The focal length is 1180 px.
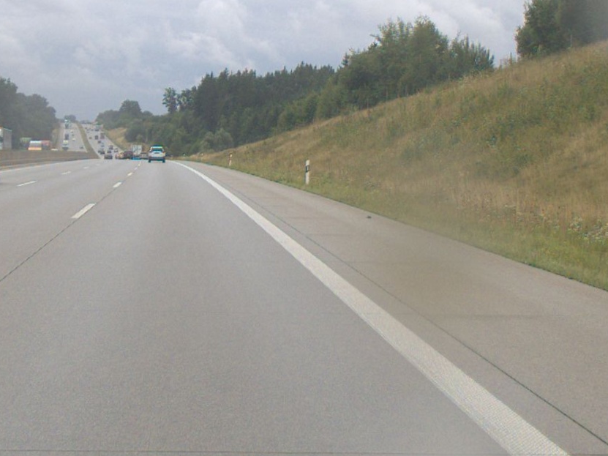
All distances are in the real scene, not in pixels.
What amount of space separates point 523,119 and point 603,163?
15813mm

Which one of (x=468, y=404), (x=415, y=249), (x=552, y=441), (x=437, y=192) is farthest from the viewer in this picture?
(x=437, y=192)

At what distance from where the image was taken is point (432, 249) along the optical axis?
58.9 ft

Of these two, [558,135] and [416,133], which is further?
[416,133]

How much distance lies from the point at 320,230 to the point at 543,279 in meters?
7.84

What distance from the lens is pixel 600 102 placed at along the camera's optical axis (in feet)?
140

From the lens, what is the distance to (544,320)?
10858mm

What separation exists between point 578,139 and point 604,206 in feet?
35.5

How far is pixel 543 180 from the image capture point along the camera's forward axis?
3235 cm

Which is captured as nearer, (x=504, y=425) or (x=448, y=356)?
(x=504, y=425)

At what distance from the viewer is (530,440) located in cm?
646

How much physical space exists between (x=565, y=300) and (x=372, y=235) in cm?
866

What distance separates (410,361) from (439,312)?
9.01 ft

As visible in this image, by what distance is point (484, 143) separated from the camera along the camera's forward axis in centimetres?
4565

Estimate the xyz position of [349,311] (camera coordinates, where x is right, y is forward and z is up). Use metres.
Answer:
(0.41, 11.18, -0.74)

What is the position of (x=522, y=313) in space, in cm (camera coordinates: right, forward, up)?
(203, 1131, -75)

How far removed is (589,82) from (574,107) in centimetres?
297

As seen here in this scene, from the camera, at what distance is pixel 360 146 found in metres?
71.1

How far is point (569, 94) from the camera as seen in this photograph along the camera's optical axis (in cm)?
4535

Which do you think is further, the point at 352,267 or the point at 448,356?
the point at 352,267

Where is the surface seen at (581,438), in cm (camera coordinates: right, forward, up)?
(148, 658, -107)

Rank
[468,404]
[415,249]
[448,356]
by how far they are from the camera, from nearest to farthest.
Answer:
[468,404], [448,356], [415,249]

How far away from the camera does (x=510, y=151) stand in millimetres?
38728
